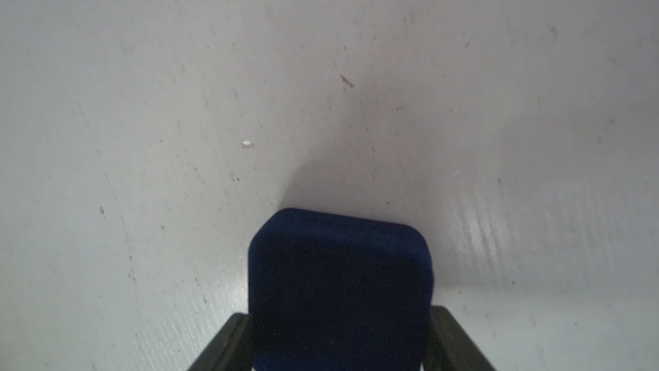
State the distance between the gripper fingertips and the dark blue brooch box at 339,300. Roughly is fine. Around 1 centimeter to the dark blue brooch box at 339,300.
